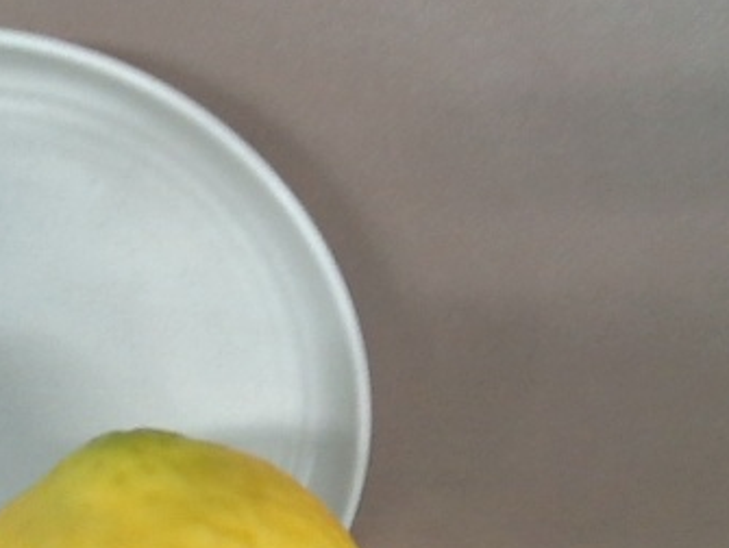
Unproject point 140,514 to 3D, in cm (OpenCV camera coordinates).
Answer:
(-2.9, 3.1, 10.4)

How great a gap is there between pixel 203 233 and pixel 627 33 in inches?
4.82

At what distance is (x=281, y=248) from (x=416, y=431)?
7.5 cm

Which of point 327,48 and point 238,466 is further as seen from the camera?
point 327,48

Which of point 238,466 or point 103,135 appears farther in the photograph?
point 103,135

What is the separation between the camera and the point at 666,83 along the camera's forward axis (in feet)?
0.775

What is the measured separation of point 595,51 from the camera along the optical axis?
231 mm

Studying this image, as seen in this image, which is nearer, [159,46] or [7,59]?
[7,59]

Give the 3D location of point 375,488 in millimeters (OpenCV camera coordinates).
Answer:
(3, 65, 255)

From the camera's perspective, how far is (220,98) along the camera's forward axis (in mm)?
218

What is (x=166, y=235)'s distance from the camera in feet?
0.703

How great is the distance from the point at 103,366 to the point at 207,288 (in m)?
0.037

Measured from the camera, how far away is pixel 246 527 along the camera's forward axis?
0.349ft

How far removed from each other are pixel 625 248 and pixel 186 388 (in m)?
0.129

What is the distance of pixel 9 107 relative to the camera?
0.197 metres

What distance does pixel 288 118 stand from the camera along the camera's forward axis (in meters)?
0.222

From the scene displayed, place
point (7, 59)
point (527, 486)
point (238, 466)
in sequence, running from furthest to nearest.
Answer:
1. point (527, 486)
2. point (7, 59)
3. point (238, 466)

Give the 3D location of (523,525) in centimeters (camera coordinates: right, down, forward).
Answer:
(4.9, 7.8, 26.7)

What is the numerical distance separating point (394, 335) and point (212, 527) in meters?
0.142

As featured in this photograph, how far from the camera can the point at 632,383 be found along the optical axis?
0.850 feet

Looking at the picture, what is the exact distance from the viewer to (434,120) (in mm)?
229

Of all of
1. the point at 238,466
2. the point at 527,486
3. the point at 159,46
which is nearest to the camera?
the point at 238,466

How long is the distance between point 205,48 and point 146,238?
0.051 m
